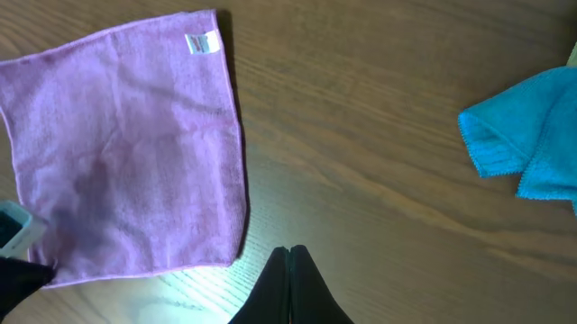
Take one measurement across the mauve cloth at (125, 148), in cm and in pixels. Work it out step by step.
True span ≈ 29.8 cm
Edges: (103, 31), (150, 275)
Apparent span = √((150 − 103)² + (275 − 31)²) = 248 px
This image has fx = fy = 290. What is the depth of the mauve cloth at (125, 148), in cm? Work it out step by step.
Distance = focal length × true span ÷ apparent span = 290 × 29.8 ÷ 248 = 34.8 cm
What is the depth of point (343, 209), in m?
0.29
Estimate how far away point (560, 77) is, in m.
0.23
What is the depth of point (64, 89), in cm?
36.4
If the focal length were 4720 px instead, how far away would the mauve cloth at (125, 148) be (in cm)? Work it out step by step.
Distance = focal length × true span ÷ apparent span = 4720 × 29.8 ÷ 248 = 567.2 cm
